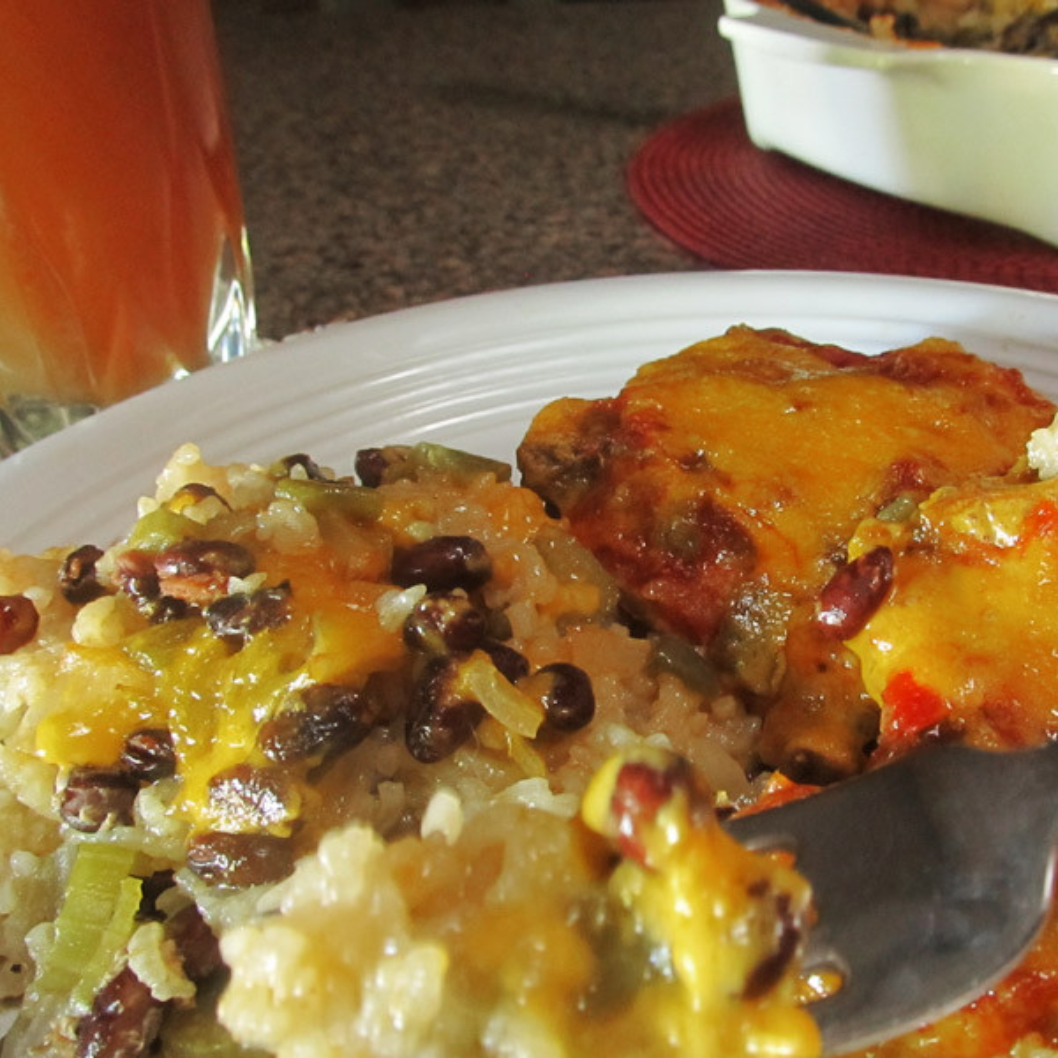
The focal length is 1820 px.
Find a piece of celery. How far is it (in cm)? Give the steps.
Position in the image: (92, 921)
Opposite edges: (69, 993), (117, 845)
Span in the image = sqrt((117 - 69)^2 + (993 - 845)^2) = 156 px
Real span ≈ 1.7 cm
Depth = focal length * real span / span in the image = 1820 * 1.7 / 156 = 19.8 cm
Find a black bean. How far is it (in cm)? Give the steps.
Position in the image: (316, 725)
Opposite edges: (261, 748), (369, 704)
Span in the image = sqrt((369 - 261)^2 + (748 - 704)^2) = 117 px
Real span ≈ 1.3 cm
Depth = focal length * real span / span in the image = 1820 * 1.3 / 117 = 20.2 cm
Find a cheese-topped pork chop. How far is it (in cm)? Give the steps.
Position in the image: (773, 496)
Opposite edges: (614, 575), (1021, 379)
Span in the image = sqrt((1021 - 614)^2 + (575 - 379)^2) = 452 px
Real span ≈ 5.9 cm
Depth = focal length * real span / span in the image = 1820 * 5.9 / 452 = 23.8 cm
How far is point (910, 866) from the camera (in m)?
0.174
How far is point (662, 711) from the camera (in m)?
0.226
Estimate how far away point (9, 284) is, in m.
0.302
